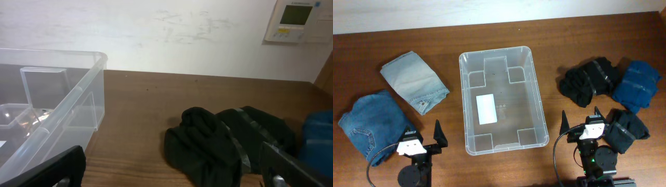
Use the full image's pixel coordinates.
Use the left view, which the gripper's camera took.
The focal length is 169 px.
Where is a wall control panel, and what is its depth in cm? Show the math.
Position in the image: (297, 21)
Edge pixels: (270, 21), (315, 21)
Span in the image = 315 - 270 = 45 px
True span ≈ 13.9 cm
Depth = focal length × true span / span in the image = 169 × 13.9 / 45 = 52.2 cm
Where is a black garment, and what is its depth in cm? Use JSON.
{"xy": [224, 142], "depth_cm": 25.7}
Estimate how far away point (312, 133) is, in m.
0.292
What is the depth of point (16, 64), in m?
0.349
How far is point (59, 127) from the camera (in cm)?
18.4
